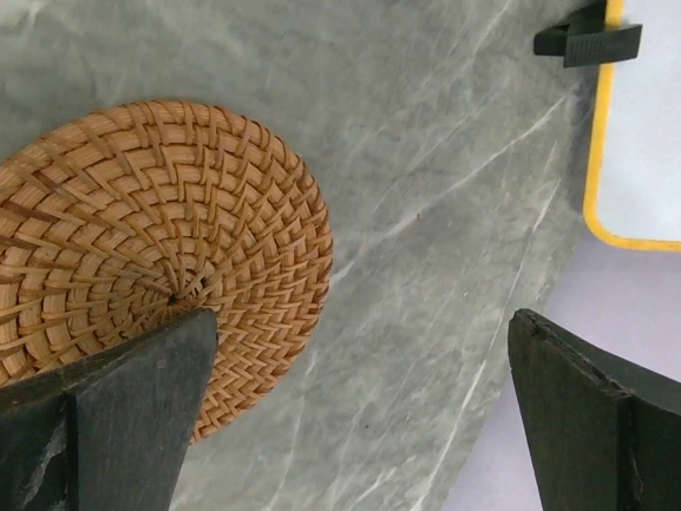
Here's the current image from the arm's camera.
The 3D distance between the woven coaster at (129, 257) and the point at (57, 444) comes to 5.7 centimetres.
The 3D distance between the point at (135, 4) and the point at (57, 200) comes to 4.8 centimetres.
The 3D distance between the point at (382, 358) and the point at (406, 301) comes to 2.8 centimetres.
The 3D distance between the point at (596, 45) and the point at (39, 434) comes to 22.1 centimetres.
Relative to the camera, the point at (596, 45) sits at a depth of 19.8 centimetres.
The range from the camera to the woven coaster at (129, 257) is 13.2 centimetres.
